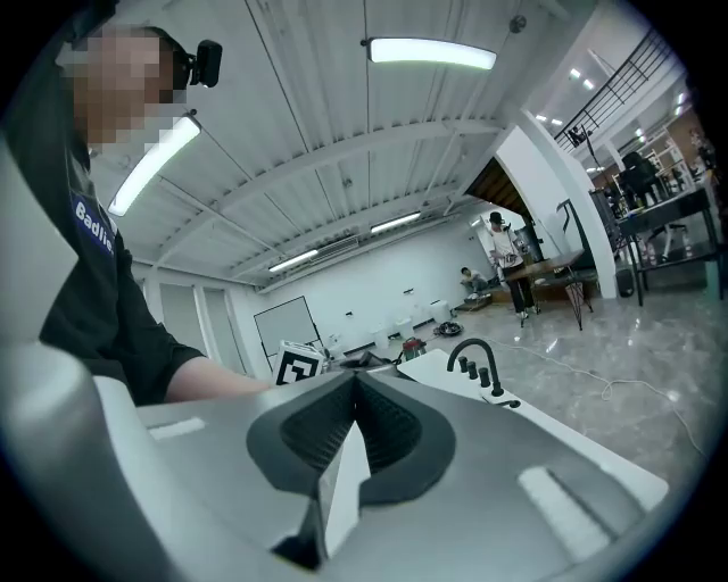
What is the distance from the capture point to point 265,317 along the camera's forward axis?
128.96 inches

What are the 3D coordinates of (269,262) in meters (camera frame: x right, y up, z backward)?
(-2.145, 0.583, -3.740)

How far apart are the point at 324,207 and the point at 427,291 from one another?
3419 mm

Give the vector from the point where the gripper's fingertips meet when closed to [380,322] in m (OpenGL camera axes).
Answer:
(0.551, -0.911, -4.469)

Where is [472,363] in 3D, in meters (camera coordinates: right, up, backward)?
(0.587, -0.401, -0.762)

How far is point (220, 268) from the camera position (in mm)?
3134

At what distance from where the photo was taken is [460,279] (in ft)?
15.21

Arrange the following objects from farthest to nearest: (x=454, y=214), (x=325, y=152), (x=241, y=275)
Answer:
(x=454, y=214) → (x=241, y=275) → (x=325, y=152)

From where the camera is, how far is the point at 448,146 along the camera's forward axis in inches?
75.13

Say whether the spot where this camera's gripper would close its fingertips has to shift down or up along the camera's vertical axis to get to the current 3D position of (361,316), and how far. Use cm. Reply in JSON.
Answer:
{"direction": "down", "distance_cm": 75.2}

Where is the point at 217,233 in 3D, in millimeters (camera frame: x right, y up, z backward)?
(-2257, 844, -2197)

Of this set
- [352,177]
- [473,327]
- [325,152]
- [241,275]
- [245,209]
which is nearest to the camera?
[325,152]

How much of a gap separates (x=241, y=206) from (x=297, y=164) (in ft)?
3.36

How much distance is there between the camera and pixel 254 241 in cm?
290.6

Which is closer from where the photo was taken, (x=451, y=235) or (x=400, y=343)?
(x=400, y=343)

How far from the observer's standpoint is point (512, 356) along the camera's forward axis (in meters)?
1.47

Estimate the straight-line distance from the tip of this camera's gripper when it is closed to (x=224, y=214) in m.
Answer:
2.58

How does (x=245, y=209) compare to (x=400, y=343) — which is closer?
(x=245, y=209)

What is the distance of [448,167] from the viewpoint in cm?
273.9

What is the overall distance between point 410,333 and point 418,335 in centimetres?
20.8

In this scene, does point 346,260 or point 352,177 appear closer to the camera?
point 352,177

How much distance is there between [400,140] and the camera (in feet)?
5.44

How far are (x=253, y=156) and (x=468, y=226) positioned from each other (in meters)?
5.66

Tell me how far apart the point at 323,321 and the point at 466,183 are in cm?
483.9

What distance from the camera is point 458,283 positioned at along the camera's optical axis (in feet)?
15.19

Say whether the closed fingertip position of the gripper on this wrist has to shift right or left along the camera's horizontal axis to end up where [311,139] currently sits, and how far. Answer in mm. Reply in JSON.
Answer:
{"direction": "left", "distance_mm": 527}

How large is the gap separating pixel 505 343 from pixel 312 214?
11.828 feet
